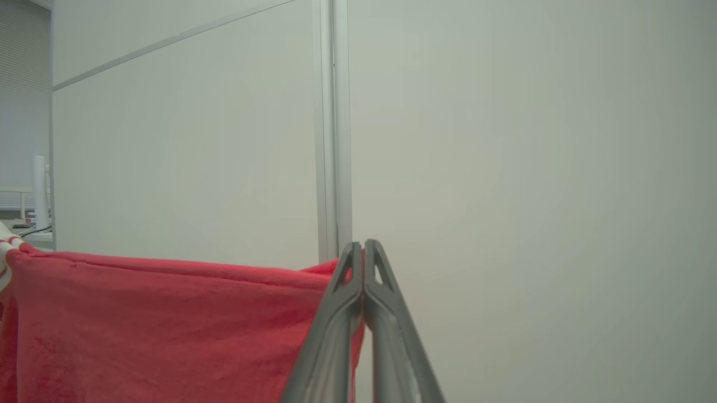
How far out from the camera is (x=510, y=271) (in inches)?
16.25

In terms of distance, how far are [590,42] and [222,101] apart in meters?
0.649

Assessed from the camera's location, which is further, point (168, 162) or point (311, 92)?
point (168, 162)

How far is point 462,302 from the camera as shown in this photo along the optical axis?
17.28 inches

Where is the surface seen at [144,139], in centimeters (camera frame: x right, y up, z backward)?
(-53.7, 20.9, -68.2)

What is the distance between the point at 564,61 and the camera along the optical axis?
0.369 meters

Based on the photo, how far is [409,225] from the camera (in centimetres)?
46.8

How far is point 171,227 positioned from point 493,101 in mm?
733

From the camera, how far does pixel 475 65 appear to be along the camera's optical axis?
0.411 meters

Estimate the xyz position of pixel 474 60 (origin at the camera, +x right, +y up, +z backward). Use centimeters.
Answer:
(17.6, 24.5, -41.1)

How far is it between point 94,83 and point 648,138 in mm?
1221

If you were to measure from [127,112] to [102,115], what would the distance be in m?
0.119

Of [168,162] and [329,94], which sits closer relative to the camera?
[329,94]

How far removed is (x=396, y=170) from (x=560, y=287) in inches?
11.89

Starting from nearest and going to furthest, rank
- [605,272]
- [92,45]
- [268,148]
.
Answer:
[605,272] → [268,148] → [92,45]

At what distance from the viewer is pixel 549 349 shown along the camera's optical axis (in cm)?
39.4

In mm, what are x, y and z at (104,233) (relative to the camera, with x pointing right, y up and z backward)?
(-720, -32, -764)

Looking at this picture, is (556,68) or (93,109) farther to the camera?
(93,109)

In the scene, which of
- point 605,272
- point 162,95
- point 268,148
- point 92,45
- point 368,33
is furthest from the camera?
point 92,45

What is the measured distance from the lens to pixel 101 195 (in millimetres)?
758

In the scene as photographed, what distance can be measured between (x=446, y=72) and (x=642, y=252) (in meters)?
0.373

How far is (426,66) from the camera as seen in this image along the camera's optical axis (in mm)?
437

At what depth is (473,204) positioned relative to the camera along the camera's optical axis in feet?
1.404
